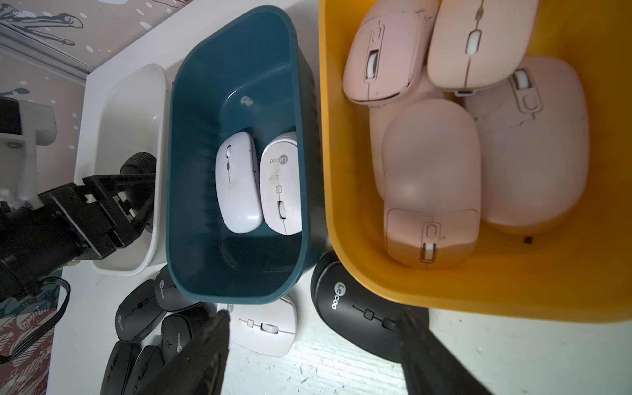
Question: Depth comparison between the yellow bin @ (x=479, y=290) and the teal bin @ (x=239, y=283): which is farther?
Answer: Farther: the teal bin

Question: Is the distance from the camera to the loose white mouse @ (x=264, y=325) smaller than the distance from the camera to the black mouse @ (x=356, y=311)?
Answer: no

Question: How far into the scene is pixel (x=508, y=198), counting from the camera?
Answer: It's roughly 138 millimetres from the lens.

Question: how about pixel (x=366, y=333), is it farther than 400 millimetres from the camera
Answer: no

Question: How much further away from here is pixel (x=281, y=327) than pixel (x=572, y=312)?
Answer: The gap is 114 millimetres.

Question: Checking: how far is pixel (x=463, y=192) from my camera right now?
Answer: Pixel (x=463, y=192) sits about 131 millimetres away.

